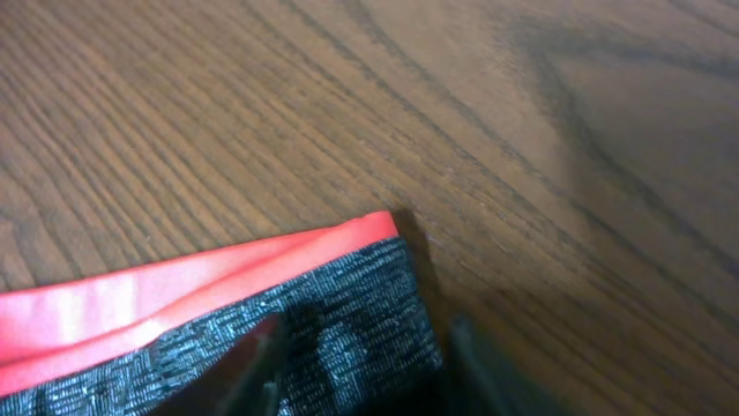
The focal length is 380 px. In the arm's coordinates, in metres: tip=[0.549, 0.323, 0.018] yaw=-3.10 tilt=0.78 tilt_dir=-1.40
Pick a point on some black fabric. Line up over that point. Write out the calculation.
Black fabric: pixel (365, 356)
Going straight down, the gripper lands at: (367, 343)
Gap right in the image: about 0.000 m
Gap up in the image: about -0.003 m
Image right, in the arm's axes = (cos(yaw), sin(yaw)) = (cos(-3.10), sin(-3.10)) = (-0.999, -0.042)
Image up, in the arm's axes = (-sin(yaw), cos(yaw)) = (0.042, -0.999)
Move = gap right * image right + gap up * image up = 0.000 * (-0.999, -0.042) + (-0.003) * (0.042, -0.999) = (0.000, 0.003) m
Goal = tip + move = (0.549, 0.323) + (0.000, 0.003) = (0.549, 0.326) m
Distance to move = sqrt(0.000^2 + 0.003^2) = 0.003 m
Already lined up (within 0.02 m)? 0.003 < 0.02, so yes
